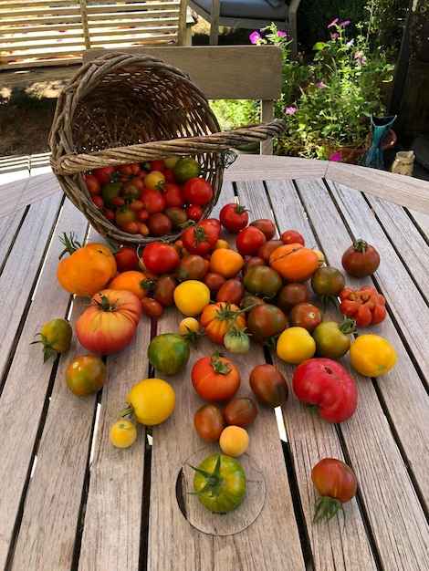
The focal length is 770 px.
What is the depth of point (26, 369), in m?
0.920
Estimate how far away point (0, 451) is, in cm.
83.4
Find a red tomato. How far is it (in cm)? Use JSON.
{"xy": [109, 321], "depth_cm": 90.9}
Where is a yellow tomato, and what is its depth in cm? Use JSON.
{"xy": [151, 400], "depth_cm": 83.9}
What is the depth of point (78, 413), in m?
0.869
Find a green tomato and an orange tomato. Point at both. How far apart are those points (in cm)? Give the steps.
Green tomato: at (220, 483), depth ≈ 76.7 cm
Orange tomato: at (294, 262), depth ≈ 99.4 cm
Difference in the image plane ≈ 24.7 cm
Depth difference = 99.4 − 76.7 = 22.7 cm
Total distance = √(difference in the image plane² + depth difference²) = √(24.7² + 22.7²) = 33.5 cm
